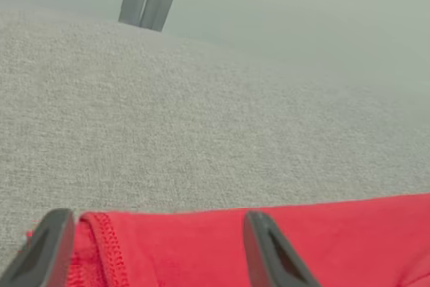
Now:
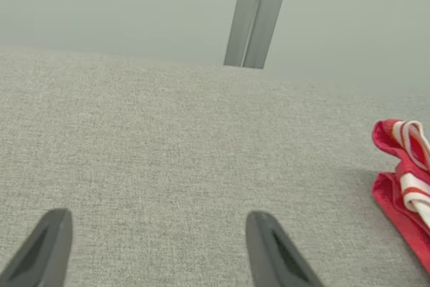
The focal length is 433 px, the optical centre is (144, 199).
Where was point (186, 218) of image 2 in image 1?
out of view
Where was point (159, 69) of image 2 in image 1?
[25, 25]
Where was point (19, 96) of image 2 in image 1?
out of view
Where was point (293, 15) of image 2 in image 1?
out of view
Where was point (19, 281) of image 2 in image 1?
on the gripper
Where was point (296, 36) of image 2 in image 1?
out of view
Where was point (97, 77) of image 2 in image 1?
out of view
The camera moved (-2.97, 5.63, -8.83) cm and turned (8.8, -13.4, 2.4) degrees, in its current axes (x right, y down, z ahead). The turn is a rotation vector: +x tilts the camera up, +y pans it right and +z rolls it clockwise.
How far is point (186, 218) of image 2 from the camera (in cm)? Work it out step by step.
Same point in image 1: out of view, so can't triangulate
Estimated depth ≈ 25.4 cm
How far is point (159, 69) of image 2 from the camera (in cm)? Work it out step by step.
Same point in image 1: (25, 25)
Lens distortion: small
Without the rotation = (25, 25) rotated by (-8.8, 13.4, -2.4) degrees = (127, 106)
Shift in y = 106 − 69 = 37 px
Pixels from centre = 106 − 199 = -93 px
Depth = (focal length × move down − pixels from centre × move ahead) ÷ shift = (433 × 5.63 − (-93) × (-8.83)) ÷ 37 = (2437.79 − 821.19) ÷ 37 = 1616.6 ÷ 37 = 43.7 cm
